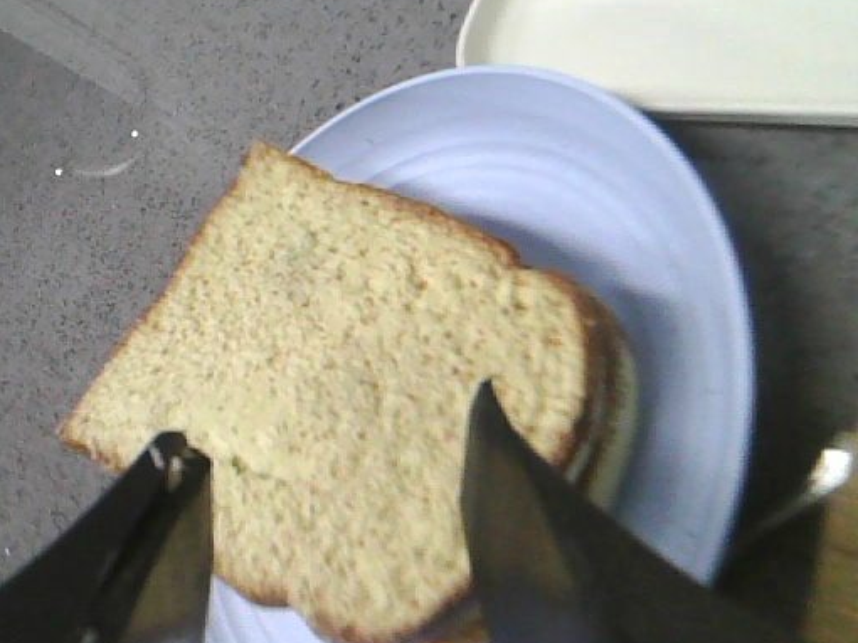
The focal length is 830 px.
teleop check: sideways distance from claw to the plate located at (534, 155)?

right by 59 mm

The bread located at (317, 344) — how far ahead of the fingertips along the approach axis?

around 98 mm

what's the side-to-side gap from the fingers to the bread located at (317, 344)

left by 3 mm

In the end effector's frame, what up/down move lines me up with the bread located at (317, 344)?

down by 27 mm

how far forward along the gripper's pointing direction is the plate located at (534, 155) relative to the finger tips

around 136 mm

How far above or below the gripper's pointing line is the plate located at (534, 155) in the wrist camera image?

up by 15 mm

